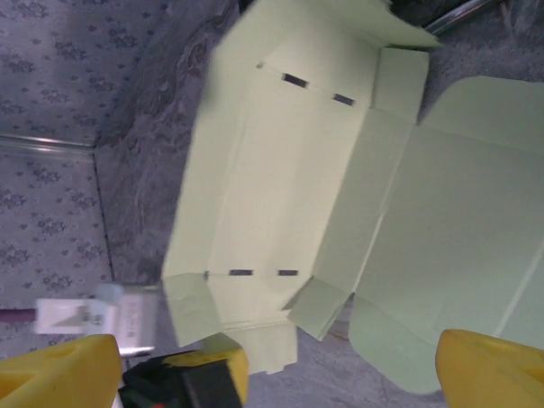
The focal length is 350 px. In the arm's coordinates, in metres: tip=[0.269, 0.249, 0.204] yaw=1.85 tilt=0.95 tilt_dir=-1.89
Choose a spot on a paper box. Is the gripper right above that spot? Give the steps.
Paper box: pixel (319, 198)
Where the gripper would land: (506, 277)
Offset right in the image ≈ -0.124 m
Offset up in the image ≈ 0.056 m
Image right, in the arm's axes = (cos(yaw), sin(yaw)) = (cos(1.85), sin(1.85)) = (-0.276, 0.961)
Image up, in the arm's axes = (-sin(yaw), cos(yaw)) = (-0.961, -0.276)
Move = offset right × image right + offset up × image up = -0.124 × (-0.276, 0.961) + 0.056 × (-0.961, -0.276) = (-0.020, -0.135) m
New position = tip + move = (0.269, 0.249) + (-0.020, -0.135) = (0.249, 0.114) m
Length of the move = √((-0.020)² + (-0.135)²) = 0.136 m
Lined up (within 0.02 m)? 0.136 ≥ 0.02, so no
